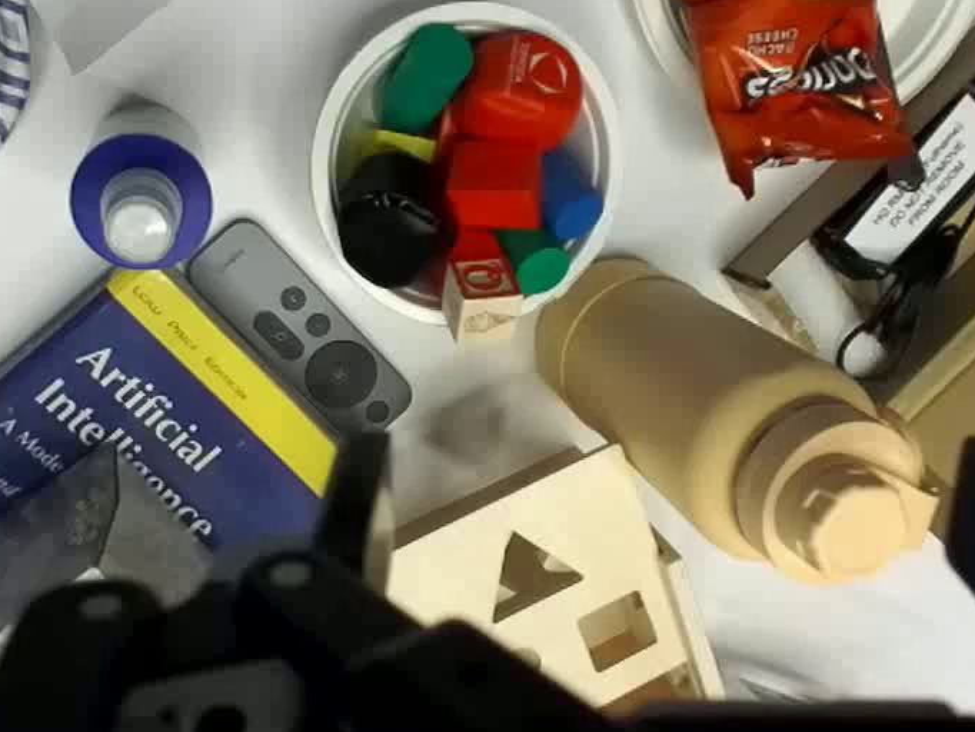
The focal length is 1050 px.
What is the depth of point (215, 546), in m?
0.541
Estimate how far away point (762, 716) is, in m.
0.096
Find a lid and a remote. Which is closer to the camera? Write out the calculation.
Lid: at (837, 502), depth: about 37.5 cm
Remote: at (252, 283), depth: about 54.1 cm
Comparison: 37.5 < 54.1
Closer: lid
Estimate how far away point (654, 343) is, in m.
0.492
